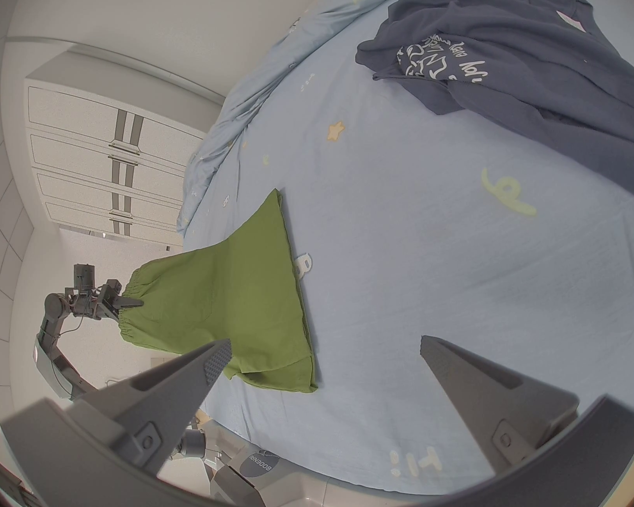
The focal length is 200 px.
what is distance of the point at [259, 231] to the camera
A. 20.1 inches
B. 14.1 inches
B
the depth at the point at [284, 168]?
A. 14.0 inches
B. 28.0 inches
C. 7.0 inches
A
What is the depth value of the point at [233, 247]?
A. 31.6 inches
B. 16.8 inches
B
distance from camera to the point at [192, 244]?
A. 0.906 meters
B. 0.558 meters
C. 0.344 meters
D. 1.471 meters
A
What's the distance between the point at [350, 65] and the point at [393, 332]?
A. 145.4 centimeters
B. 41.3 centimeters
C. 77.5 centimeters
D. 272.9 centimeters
B
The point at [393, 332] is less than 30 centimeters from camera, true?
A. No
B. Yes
B
